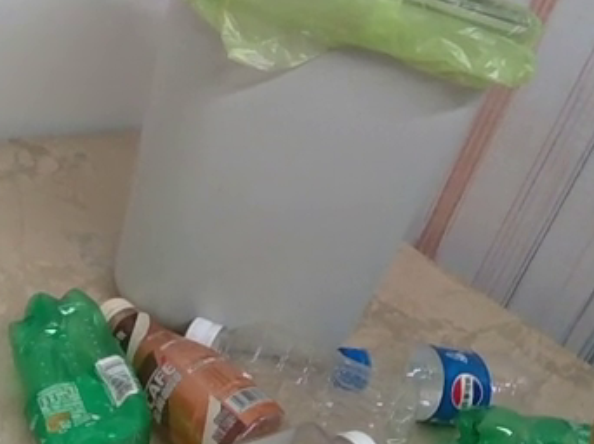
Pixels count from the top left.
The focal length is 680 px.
Could you check which is nearer to the camera, point x=398, y=39 or the green-lined bin located at x=268, y=195?
=> Point x=398, y=39
Is point x=37, y=68 or is point x=433, y=52 the farther one from the camera?
=> Point x=37, y=68
Depth to point x=42, y=325, please.
=> 42.2 centimetres
How far from the camera would you say point x=63, y=366 is?
=> 40.8 centimetres
Find out if point x=521, y=141 is farther than 50 centimetres from the camera
(yes/no)
=> Yes
Work out how far point x=145, y=358 is from the camera's viewpoint.
=> 43.7 centimetres
How far is point x=145, y=358 from the green-lined bin located at x=268, y=195?
=> 13.2 centimetres
